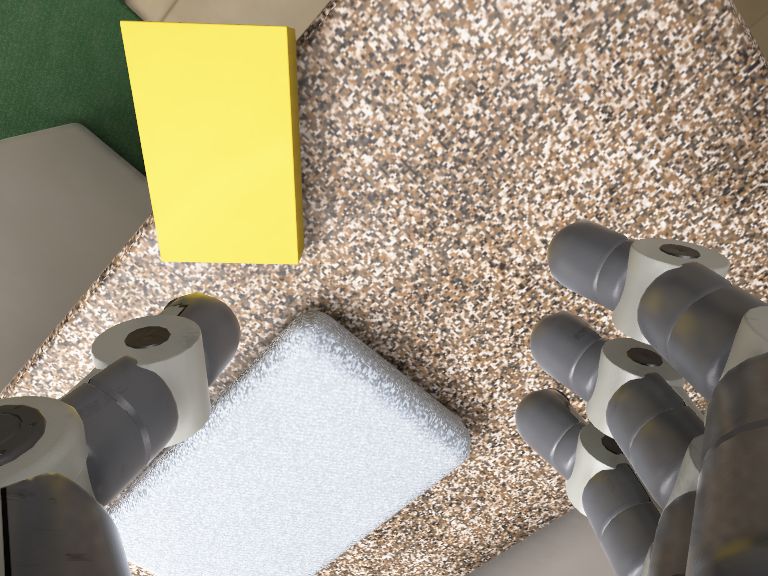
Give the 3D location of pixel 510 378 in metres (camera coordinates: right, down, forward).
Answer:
(0.104, 0.074, 0.406)

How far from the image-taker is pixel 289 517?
408 millimetres

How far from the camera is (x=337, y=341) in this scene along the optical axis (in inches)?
13.71

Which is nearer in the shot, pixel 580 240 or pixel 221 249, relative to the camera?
pixel 580 240

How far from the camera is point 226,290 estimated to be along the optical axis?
0.368m

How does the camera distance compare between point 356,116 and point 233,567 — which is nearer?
point 356,116

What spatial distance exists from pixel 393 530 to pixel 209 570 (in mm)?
170

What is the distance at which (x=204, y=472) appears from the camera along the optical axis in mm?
386

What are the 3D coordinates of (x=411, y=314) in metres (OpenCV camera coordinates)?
(0.021, 0.020, 0.379)

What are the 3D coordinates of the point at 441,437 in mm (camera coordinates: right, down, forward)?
(44, 114, 377)

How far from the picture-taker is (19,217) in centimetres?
85.0

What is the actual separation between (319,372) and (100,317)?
6.97 inches

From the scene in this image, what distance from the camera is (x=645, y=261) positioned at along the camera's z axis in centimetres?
11.7

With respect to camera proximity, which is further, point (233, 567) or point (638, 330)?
point (233, 567)

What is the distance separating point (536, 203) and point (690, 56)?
124 millimetres

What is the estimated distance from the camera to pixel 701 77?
31.0 centimetres

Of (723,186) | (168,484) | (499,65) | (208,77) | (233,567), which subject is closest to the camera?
(208,77)

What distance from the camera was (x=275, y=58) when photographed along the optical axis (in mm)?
274

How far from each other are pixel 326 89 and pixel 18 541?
0.945ft

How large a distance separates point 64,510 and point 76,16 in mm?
1364

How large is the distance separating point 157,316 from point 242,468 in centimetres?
28.5

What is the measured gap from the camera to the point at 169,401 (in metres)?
0.117

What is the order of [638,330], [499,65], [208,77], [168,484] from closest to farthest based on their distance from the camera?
1. [638,330]
2. [208,77]
3. [499,65]
4. [168,484]
